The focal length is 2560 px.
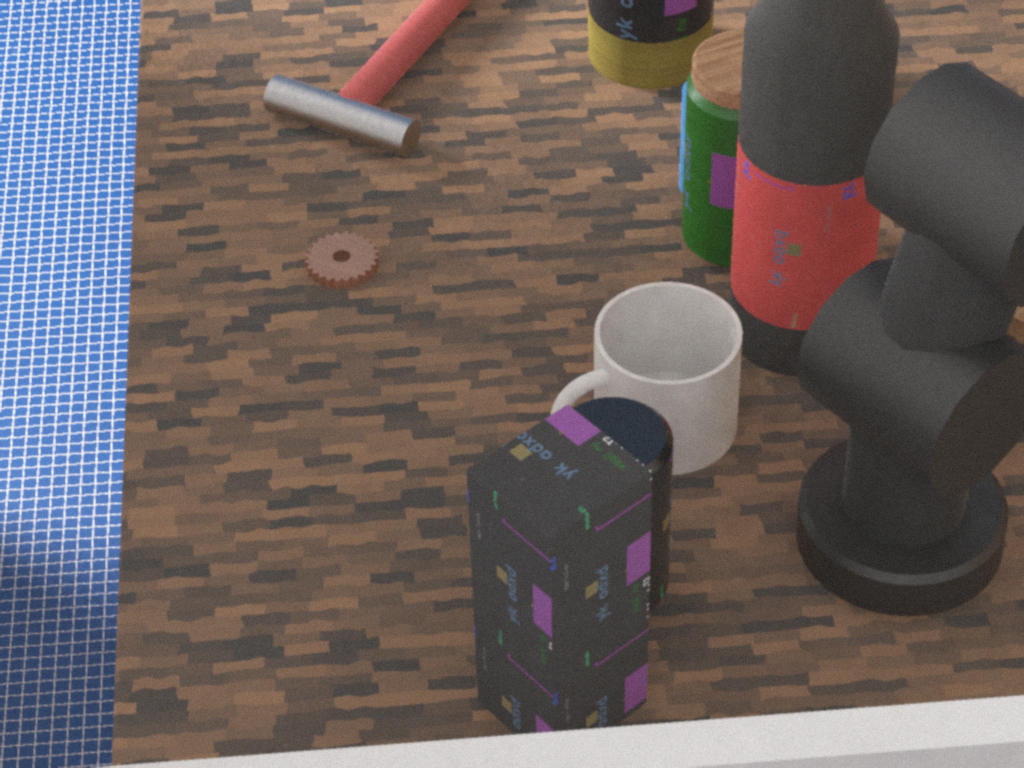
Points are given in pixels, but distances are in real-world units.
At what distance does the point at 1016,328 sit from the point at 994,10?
1.117ft

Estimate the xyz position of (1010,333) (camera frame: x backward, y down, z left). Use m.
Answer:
(-1.605, -0.032, -0.313)

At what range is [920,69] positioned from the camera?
5.895ft

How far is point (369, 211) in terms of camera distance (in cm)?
170.2

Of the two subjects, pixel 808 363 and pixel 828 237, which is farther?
pixel 828 237

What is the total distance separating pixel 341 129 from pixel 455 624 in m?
0.434

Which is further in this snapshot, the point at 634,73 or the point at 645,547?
the point at 634,73

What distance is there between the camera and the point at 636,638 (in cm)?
135.7

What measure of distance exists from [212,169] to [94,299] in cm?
101.8

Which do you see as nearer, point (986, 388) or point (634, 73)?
point (986, 388)

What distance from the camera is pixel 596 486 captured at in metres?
1.266

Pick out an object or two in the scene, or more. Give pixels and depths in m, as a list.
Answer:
- box (560, 577): 1.269 m
- mug (670, 350): 1.570 m

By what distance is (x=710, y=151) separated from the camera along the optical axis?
1.588 metres

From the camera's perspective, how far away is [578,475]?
1271 millimetres

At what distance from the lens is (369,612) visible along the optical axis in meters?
1.457

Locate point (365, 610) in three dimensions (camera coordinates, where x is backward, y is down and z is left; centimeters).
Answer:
(-145.8, 12.9, 8.4)

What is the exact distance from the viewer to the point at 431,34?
1.810 m

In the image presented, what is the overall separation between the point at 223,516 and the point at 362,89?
378mm
